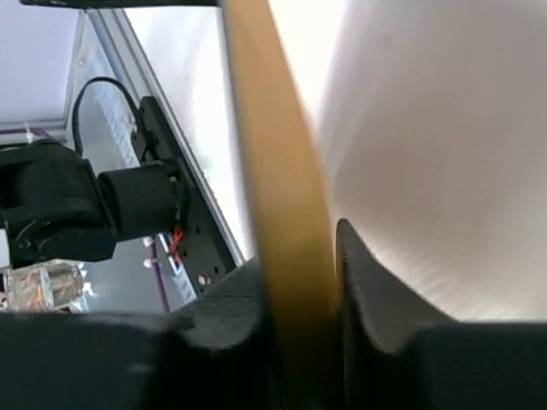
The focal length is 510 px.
Input: the spot at (490, 139) further from lens than the spot at (126, 39)
Output: No
Input: Find which of the spot at (297, 246) and the spot at (242, 3) lies farther from the camera.
Output: The spot at (242, 3)
Input: Not the pixel distance, the real one: how far is the spot at (126, 39) from the spot at (335, 25), in inches?
Output: ~12.6 inches
Input: how far apart the spot at (242, 3) and the spot at (297, 246)
I need it in inches.
Output: ~2.5 inches
Input: What's the distance to the spot at (520, 142) from the camera position, in inches?
Output: ~7.9 inches
Input: What's the distance from my viewpoint to the spot at (335, 25), in inches?
Output: ~11.0 inches
Input: What distance is the spot at (469, 52) from the camera at, in inches?
Output: ~8.4 inches
Input: How far apart are the spot at (490, 139) and the spot at (520, 142) in real space, point to point, in inches?
Output: ~0.6 inches
